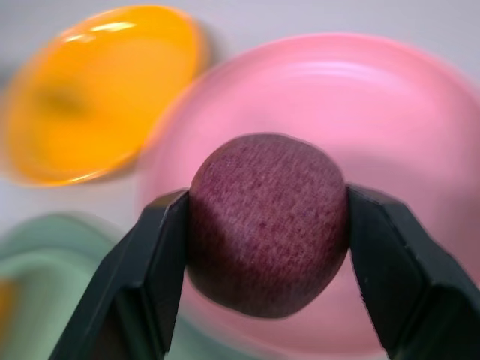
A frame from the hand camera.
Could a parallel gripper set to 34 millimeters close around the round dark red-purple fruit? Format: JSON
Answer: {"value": false}
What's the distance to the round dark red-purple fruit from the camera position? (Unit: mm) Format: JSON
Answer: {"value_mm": 82}
